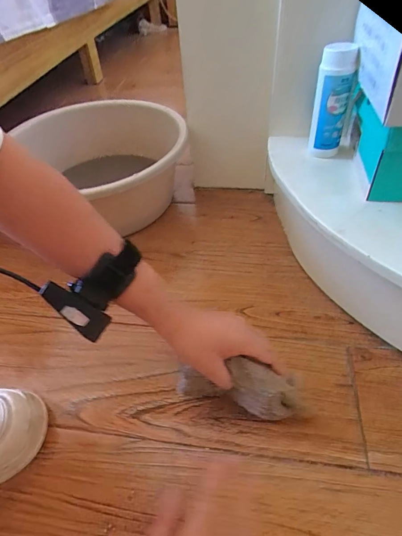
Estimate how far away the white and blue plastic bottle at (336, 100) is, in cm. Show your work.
Endpoints: (342, 42), (322, 158)
Actual size ~ 17.9 cm
Size in pixels = sqrt((342 - 322)**2 + (158 - 42)**2) = 118 px
Focal length ~ 330 px
Depth = focal length * actual size / size in pixels = 330 * 17.9 / 118 = 50.1 cm
